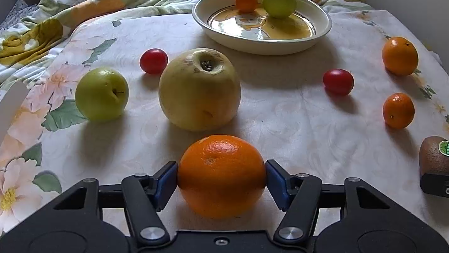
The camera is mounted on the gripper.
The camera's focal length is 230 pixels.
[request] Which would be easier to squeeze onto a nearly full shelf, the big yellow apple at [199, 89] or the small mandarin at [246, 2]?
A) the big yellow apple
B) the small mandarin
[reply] B)
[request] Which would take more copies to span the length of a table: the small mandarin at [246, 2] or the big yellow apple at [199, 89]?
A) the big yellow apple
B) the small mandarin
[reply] B)
